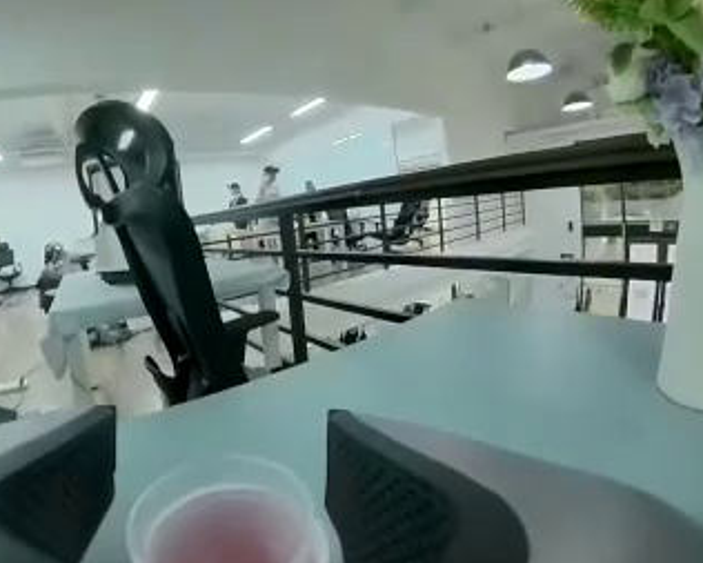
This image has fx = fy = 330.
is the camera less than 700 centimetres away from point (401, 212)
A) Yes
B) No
A) Yes
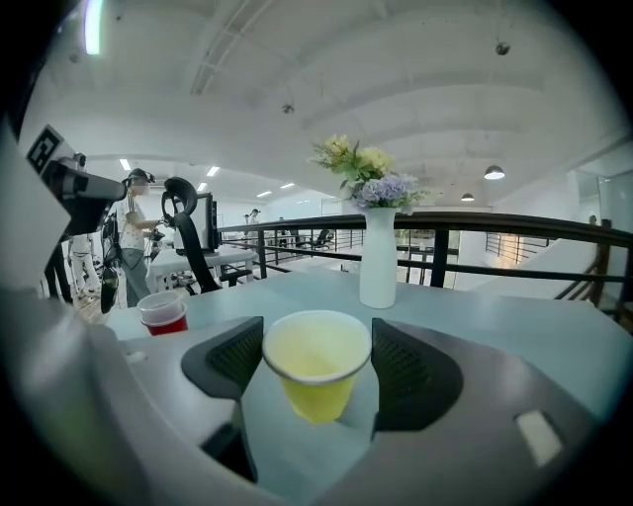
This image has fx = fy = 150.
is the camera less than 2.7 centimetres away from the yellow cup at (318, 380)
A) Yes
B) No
B) No
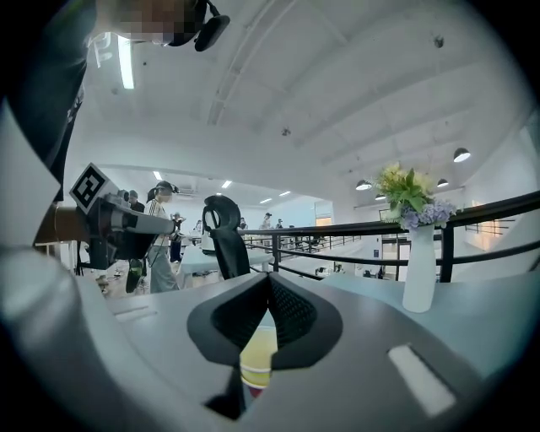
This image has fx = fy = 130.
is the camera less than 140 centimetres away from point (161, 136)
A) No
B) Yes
A) No
